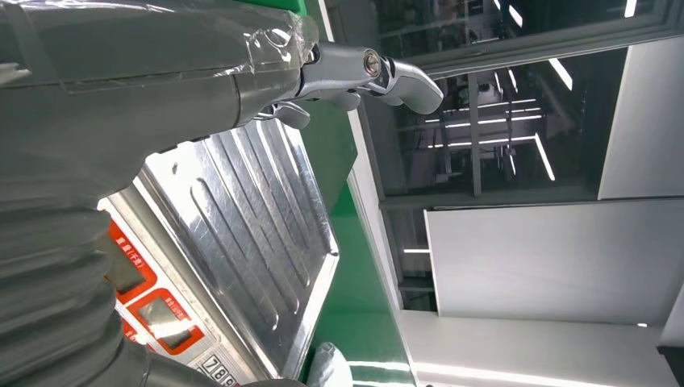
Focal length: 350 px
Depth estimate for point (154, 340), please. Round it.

Roughly 26 cm.

